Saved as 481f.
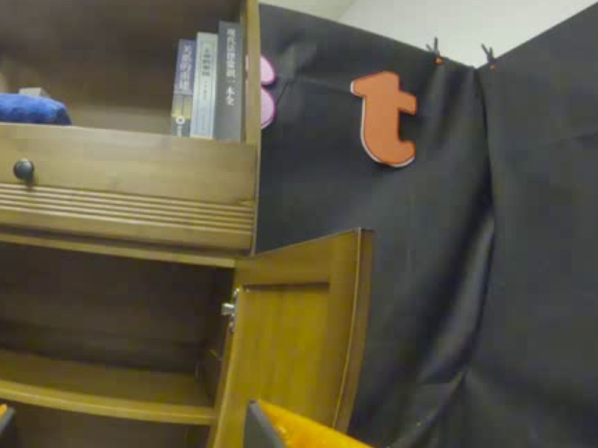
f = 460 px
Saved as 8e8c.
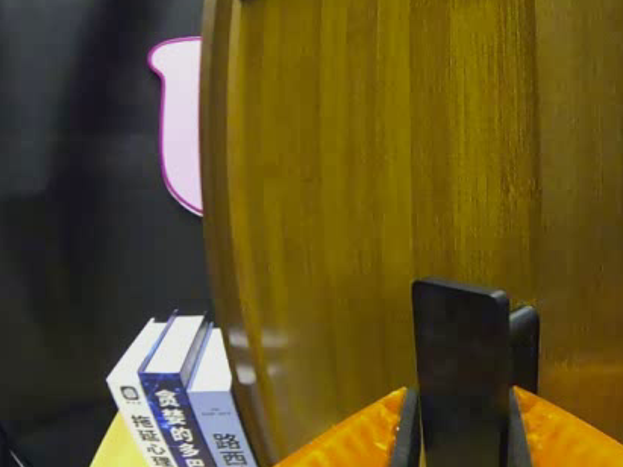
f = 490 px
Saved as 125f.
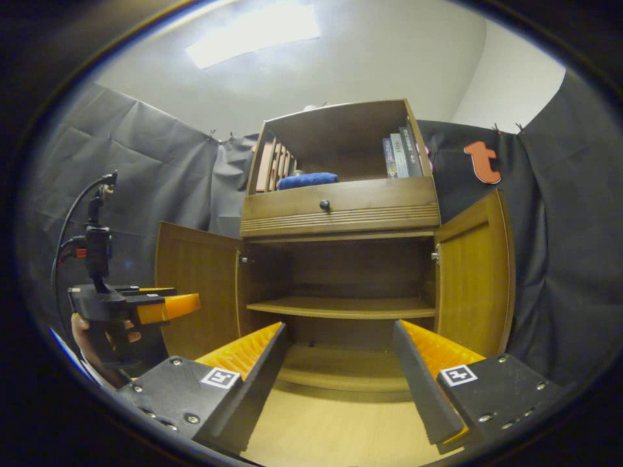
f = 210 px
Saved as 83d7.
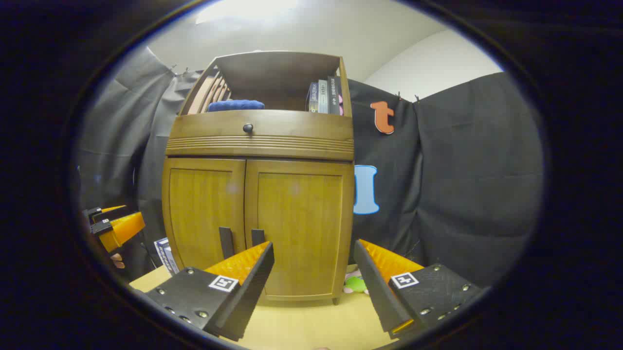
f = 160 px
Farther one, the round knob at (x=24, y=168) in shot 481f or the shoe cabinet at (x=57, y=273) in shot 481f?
The shoe cabinet
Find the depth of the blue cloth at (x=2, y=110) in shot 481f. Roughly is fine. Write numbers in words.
Forty-nine centimetres
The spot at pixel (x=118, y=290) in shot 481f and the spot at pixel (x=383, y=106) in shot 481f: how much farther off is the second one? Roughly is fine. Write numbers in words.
Thirty-six centimetres
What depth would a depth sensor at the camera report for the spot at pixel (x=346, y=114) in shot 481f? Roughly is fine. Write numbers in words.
One hundred thirteen centimetres
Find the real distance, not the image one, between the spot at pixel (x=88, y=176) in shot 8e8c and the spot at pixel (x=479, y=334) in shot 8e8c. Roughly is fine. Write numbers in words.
Sixty-two centimetres
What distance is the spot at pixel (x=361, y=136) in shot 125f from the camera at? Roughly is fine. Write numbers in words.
Eighty-six centimetres
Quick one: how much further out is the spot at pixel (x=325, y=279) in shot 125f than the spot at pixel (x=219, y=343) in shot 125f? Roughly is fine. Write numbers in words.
Forty-three centimetres
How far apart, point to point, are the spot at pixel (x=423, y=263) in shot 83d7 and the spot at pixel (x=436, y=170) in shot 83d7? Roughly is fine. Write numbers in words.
Seventy centimetres
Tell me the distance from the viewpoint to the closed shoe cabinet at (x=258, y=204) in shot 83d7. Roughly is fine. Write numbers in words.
Thirty-six centimetres
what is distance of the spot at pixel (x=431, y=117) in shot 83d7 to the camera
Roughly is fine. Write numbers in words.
Seventy-nine centimetres
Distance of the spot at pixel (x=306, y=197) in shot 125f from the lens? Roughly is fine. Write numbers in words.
Fifty-seven centimetres
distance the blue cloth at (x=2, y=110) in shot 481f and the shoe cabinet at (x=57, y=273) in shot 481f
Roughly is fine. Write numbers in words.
Forty-two centimetres
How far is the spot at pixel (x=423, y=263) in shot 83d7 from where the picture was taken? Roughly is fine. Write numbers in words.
Sixty-eight centimetres
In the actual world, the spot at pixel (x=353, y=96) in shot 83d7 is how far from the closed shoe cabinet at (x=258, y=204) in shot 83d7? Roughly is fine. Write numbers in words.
One hundred seventeen centimetres
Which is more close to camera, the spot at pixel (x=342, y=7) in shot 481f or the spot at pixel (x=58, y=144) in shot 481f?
The spot at pixel (x=58, y=144) in shot 481f
